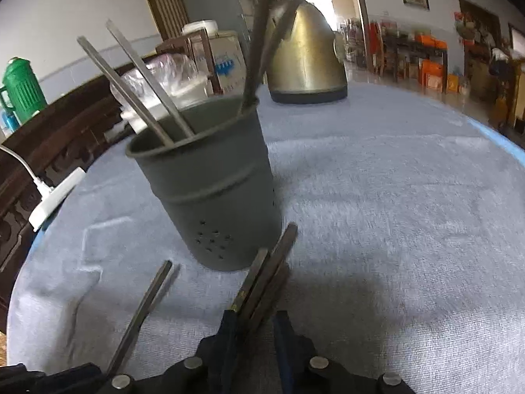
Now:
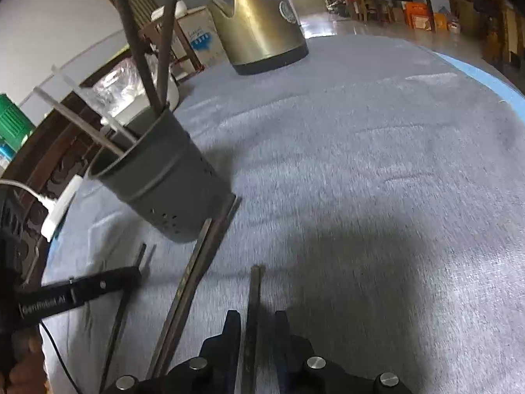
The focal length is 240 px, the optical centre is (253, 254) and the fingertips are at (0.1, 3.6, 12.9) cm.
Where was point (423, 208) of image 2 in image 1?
[477, 266]
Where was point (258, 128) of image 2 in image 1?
[308, 161]
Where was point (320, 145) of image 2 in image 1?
[379, 192]
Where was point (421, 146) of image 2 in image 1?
[468, 206]
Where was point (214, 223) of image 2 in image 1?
[272, 254]
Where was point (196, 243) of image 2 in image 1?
[248, 274]
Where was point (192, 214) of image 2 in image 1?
[246, 240]
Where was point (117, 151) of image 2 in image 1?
[166, 138]
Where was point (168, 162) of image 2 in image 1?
[245, 167]
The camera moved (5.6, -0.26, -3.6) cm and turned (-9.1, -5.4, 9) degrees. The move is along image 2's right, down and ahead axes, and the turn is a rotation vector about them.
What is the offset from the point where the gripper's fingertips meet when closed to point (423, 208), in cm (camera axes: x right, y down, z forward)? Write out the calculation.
Same point in image 1: (477, 266)
Lens distortion: too large to triangulate
Depth ≈ 14.0 cm
Right of the camera ≈ 12.4 cm
Down from the camera ≈ -3.3 cm
Offset = (right, down, depth) − fingertips = (12.4, -3.3, 14.0) − (0.1, 3.6, 12.9) = (12.3, -6.9, 1.1) cm
Between the fingers? no
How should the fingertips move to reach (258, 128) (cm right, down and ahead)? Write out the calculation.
Same point in image 1: (308, 161)
Lens distortion: large, but it has little effect on this depth
Corrected for the turn = (308, 161) rotated by (9.1, 5.4, -9) degrees = (318, 100)
Parallax in x = 318 − 258 = 60 px
Pixels from centre = 318 − 253 = 65 px
Depth = (focal length × move right − pixels from centre × move ahead) ÷ parallax = (240 × 5.6 − 65 × (-3.6)) ÷ 60 = (1344 − (-234)) ÷ 60 = 1578 ÷ 60 = 26.3 cm
Right of the camera ≈ 0.6 cm
Down from the camera ≈ -15.3 cm
Offset = (right, down, depth) − fingertips = (0.6, -15.3, 26.3) − (0.1, 3.6, 12.9) = (0.5, -18.9, 13.4) cm
Between the fingers? no
